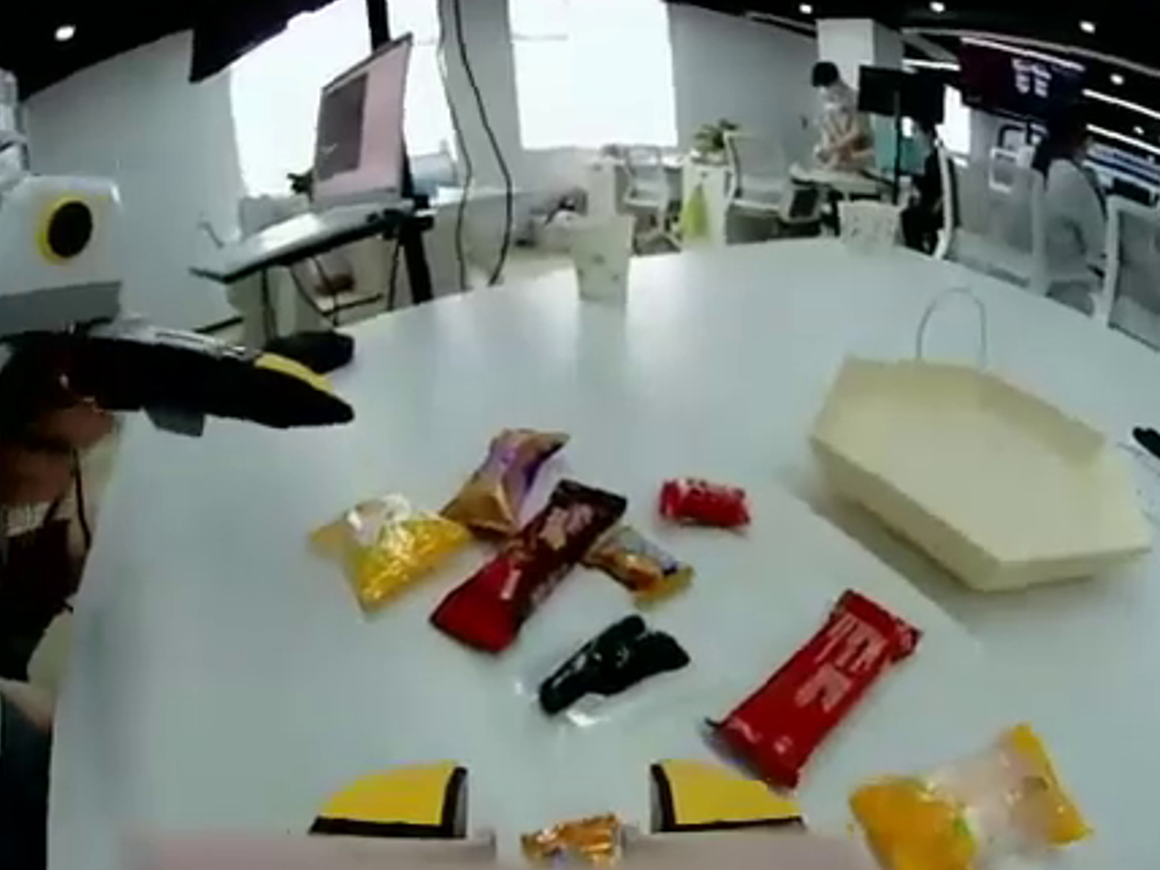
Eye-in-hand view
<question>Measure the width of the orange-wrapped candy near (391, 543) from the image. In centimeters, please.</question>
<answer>4.3 centimeters</answer>
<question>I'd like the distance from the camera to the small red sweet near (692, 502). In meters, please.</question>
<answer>0.249 meters</answer>
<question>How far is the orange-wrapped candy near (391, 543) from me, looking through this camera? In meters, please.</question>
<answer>0.233 meters</answer>
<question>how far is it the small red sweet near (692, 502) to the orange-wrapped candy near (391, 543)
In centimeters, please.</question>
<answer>13.1 centimeters</answer>
